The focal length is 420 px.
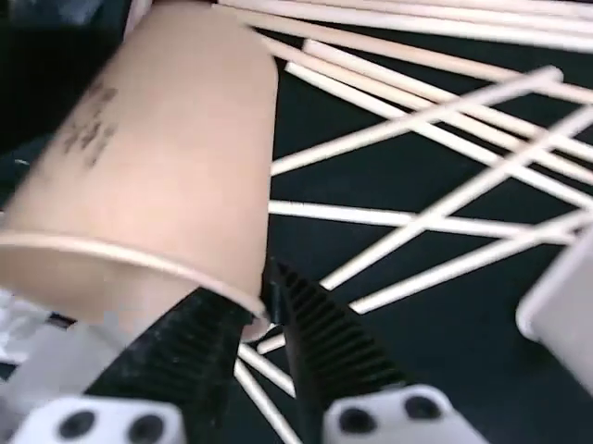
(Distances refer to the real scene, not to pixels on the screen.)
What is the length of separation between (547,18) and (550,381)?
21.5cm

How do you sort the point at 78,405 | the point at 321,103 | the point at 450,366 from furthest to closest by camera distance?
the point at 450,366, the point at 321,103, the point at 78,405

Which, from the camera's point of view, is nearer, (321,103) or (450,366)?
(321,103)

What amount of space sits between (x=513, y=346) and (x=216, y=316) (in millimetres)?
220

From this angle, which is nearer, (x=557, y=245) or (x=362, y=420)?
(x=362, y=420)

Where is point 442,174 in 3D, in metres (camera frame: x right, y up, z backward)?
(0.075, 0.021, -0.210)

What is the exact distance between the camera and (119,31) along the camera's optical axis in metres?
0.179

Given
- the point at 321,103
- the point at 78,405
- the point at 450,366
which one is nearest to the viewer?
the point at 78,405

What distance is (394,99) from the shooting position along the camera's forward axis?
0.193 metres

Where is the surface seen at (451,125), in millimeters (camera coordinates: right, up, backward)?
(76, 44, -201)

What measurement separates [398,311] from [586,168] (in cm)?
12.0

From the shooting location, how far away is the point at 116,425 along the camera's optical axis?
7.2 cm

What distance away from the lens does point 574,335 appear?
0.701 ft

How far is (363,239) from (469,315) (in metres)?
0.083

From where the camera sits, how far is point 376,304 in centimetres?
23.6

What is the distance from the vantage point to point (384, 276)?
0.230 metres

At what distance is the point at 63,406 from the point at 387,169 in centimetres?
16.8

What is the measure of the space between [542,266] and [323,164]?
13.8cm

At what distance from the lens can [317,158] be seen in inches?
7.96

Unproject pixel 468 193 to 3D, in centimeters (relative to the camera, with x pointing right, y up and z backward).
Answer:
(9.0, 1.2, -21.5)

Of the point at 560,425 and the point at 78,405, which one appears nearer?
the point at 78,405

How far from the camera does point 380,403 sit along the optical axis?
77 millimetres

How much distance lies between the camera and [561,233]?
22.6cm
